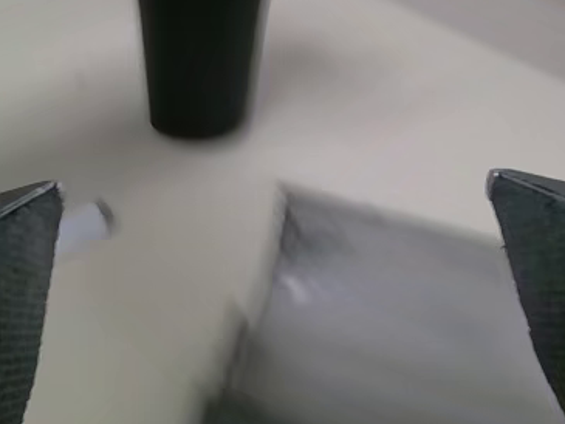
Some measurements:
Input: What is the depth value of the surface at <3, 280>, in meters? Answer in a sentence.
Output: I'd estimate 0.073 meters.
Input: how far away is the surface at <10, 342> from the surface at <3, 280>
Give it in meters. Tell me briefly.
Output: roughly 0.008 meters
Input: In this picture, how far from the camera is the surface at <534, 324>, in meters? Answer in a sentence.
Output: It's 0.093 meters away.
Input: Less than 0.2 meters from the camera: is that where the surface at <545, 234> is? Yes or no?
Output: yes
Input: depth from camera for the surface at <17, 401>
Give it in meters. Tell me briefly.
Output: 0.076 meters from the camera.
Input: please estimate depth for the surface at <37, 218>
Give it in meters. Tell me briefly.
Output: Roughly 0.088 meters from the viewpoint.
Input: Estimate the camera's range to the surface at <547, 364>. Give it in meters. Answer in a sentence.
Output: Its depth is about 0.089 meters.
